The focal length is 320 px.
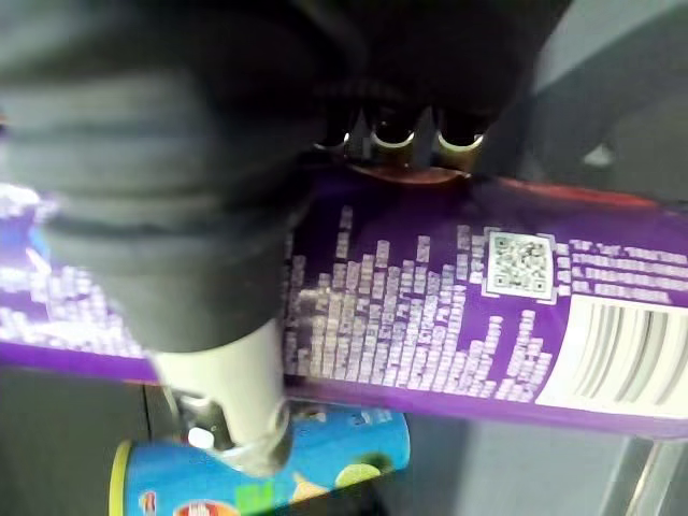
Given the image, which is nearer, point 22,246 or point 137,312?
point 137,312

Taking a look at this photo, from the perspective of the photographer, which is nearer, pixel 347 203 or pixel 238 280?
pixel 238 280

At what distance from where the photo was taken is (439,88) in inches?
2.89

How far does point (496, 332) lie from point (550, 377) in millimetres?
20

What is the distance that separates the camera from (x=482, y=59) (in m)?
0.067

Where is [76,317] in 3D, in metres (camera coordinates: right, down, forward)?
(-0.066, 0.012, 0.084)

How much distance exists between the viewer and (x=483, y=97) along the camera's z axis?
0.078 m

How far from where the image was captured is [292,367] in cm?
8.8

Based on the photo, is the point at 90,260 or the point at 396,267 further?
the point at 396,267

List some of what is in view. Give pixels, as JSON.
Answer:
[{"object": "blue chips can", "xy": [220, 482]}]

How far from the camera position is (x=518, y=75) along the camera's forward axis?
0.246ft

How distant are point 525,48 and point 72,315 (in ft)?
0.401

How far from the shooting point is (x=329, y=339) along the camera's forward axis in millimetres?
85

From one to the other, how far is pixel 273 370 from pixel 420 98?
7.1cm

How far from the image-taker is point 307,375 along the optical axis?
8.9 cm

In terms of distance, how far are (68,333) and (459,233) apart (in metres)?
0.104

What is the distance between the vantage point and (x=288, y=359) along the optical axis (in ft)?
0.287

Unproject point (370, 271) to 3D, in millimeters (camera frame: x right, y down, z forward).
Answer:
(9, 0, 81)
